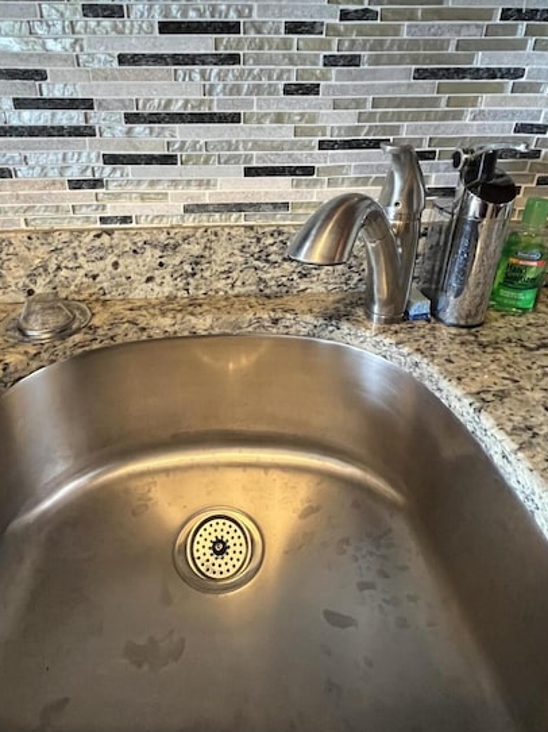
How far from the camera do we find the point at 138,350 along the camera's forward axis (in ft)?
2.60

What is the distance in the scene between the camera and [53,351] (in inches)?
29.3

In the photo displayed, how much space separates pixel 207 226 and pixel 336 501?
0.43m

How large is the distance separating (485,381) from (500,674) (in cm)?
30

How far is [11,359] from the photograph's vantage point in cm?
72

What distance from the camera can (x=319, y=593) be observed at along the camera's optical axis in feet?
2.40

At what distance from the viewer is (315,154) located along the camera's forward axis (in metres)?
0.76

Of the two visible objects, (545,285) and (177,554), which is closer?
(177,554)

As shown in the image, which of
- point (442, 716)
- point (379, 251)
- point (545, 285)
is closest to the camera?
point (442, 716)

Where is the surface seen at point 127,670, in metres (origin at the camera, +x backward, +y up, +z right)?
(-0.65, -0.32, -0.16)

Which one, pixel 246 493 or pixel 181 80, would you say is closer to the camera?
pixel 181 80

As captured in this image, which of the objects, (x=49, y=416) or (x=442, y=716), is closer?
(x=442, y=716)

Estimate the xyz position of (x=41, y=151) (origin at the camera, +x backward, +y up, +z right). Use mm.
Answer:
(-710, 283, -308)

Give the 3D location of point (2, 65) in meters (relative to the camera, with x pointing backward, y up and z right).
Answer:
(-0.64, 0.37, -0.33)

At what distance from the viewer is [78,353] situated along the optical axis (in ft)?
2.48

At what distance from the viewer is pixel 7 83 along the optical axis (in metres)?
0.65

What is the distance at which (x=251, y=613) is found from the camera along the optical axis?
2.34ft

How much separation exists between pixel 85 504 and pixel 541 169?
809 mm

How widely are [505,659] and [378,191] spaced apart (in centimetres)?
58

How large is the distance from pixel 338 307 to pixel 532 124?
372 mm

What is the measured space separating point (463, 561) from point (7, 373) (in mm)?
597

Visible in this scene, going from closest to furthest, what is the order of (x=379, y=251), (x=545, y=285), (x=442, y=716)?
(x=442, y=716) → (x=379, y=251) → (x=545, y=285)

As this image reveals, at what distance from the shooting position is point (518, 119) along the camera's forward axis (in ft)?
2.55
